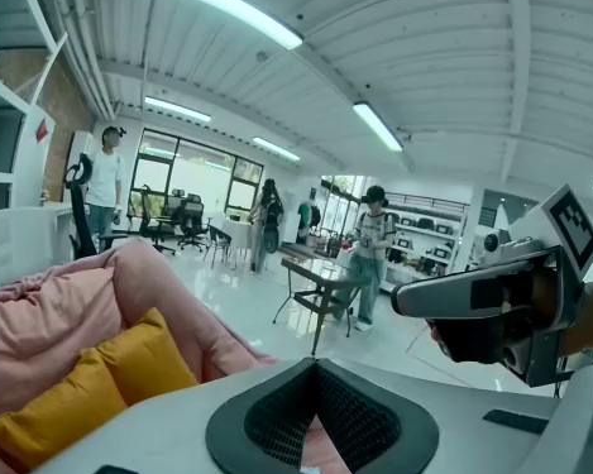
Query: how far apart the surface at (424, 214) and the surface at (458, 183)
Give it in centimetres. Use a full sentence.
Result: In the real scene, the surface at (424, 214) and the surface at (458, 183) are separated by 100 centimeters, point to point.
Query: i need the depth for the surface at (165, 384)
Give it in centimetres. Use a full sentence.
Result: The depth of the surface at (165, 384) is 22 centimeters.
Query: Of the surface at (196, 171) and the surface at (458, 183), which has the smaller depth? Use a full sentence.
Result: The nearer to the camera, of the surface at (196, 171) and the surface at (458, 183), is the surface at (458, 183).
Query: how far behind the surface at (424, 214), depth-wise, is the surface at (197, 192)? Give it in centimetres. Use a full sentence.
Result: The difference in camera distance, the surface at (197, 192) minus the surface at (424, 214), is 158 centimeters.
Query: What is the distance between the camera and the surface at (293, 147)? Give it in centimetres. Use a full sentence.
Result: Measured from the camera, the surface at (293, 147) is 436 centimeters away.
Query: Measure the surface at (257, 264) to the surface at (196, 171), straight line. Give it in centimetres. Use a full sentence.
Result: The vector from the surface at (257, 264) to the surface at (196, 171) has a length of 349 centimeters.
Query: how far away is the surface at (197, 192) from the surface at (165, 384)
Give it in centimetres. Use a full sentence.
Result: The direct distance between the surface at (165, 384) and the surface at (197, 192) works out to 548 centimeters.
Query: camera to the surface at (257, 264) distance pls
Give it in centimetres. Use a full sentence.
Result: The surface at (257, 264) lies at roughly 306 centimeters from the camera.
